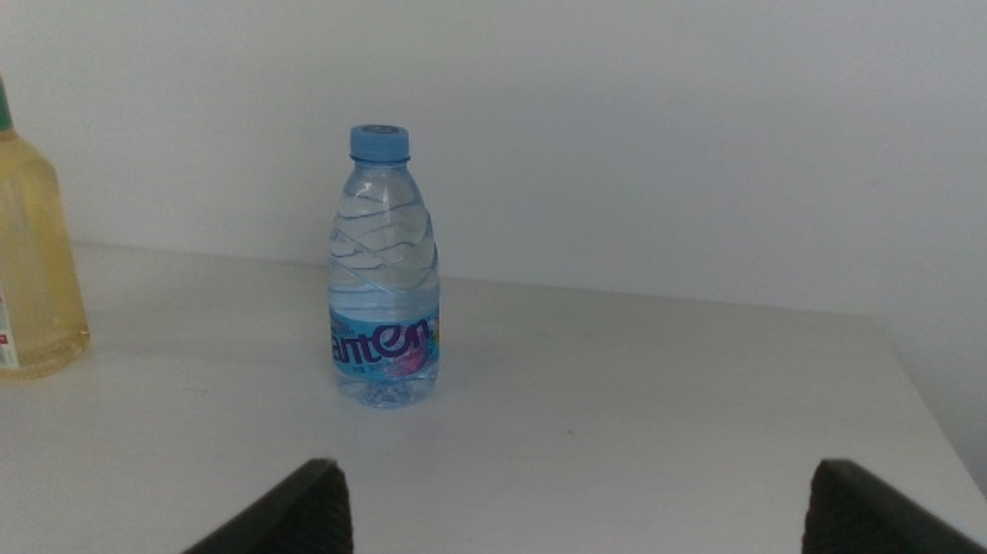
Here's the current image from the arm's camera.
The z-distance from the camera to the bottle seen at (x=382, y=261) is 0.443 m.
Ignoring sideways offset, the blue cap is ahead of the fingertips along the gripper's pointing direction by 0.332 m.
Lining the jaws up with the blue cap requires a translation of 0.100 m to the left and 0.008 m up.
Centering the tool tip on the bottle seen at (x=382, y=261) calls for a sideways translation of 0.101 m to the left.
